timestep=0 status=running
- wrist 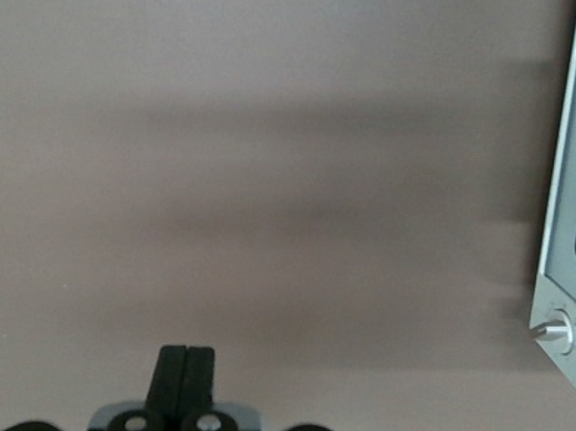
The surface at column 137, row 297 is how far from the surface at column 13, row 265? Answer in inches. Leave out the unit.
5.0
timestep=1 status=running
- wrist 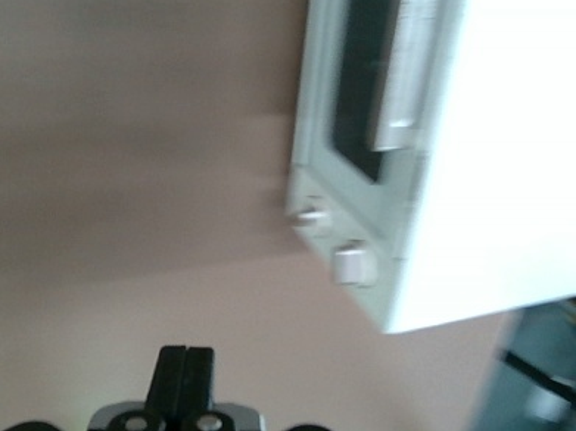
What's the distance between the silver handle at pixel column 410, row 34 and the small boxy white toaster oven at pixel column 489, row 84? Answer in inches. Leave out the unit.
2.4
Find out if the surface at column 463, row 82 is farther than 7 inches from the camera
Yes.
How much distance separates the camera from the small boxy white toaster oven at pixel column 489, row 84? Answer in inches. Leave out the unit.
13.7
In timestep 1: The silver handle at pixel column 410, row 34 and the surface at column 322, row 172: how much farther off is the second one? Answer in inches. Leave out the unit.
6.9
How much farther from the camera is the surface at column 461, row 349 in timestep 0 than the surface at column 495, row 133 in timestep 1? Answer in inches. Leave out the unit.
9.2
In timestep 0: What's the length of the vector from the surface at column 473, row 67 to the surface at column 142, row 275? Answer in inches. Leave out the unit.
14.2
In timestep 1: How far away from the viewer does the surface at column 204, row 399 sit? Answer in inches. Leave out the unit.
4.8
